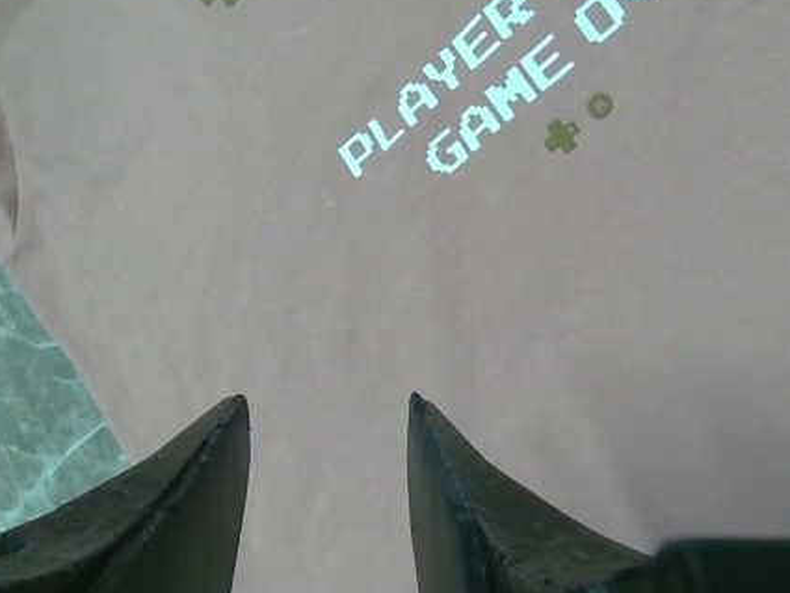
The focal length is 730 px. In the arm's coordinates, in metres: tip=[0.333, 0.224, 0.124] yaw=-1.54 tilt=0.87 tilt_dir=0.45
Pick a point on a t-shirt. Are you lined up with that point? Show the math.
T-shirt: pixel (562, 160)
Where the gripper would land if it went straight down: (480, 349)
Gap right in the image ≈ 0.026 m
Gap up in the image ≈ 0.061 m
Image right, in the arm's axes = (cos(yaw), sin(yaw)) = (cos(-1.54), sin(-1.54)) = (0.031, -1.000)
Image up, in the arm's axes = (-sin(yaw), cos(yaw)) = (1.000, 0.031)
Move = gap right · image right + gap up · image up = 0.026 · (0.031, -1.000) + 0.061 · (1.000, 0.031) = (0.062, -0.024) m
Goal = tip + move = (0.333, 0.224) + (0.062, -0.024) = (0.395, 0.200) m
Distance to move = √(0.062² + (-0.024)²) = 0.066 m
Lined up (within 0.02 m)? 0.066 ≥ 0.02, so no
